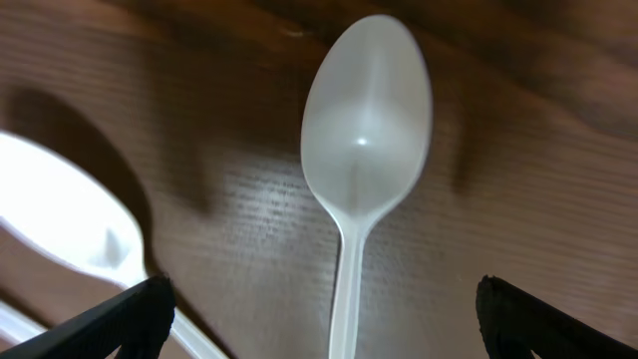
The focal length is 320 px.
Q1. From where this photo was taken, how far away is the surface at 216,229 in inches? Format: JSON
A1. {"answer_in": 4.8}

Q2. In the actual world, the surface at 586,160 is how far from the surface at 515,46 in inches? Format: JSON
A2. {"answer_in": 1.9}

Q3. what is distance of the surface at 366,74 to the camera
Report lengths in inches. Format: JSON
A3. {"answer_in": 3.6}

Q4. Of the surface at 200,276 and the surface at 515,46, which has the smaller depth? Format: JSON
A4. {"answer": "surface at 515,46"}

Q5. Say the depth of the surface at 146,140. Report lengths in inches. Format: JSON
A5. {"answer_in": 4.2}

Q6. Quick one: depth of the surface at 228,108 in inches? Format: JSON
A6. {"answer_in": 4.0}

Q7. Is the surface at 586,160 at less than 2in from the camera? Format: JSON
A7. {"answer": false}

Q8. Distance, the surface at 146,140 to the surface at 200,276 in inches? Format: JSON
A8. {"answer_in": 2.3}

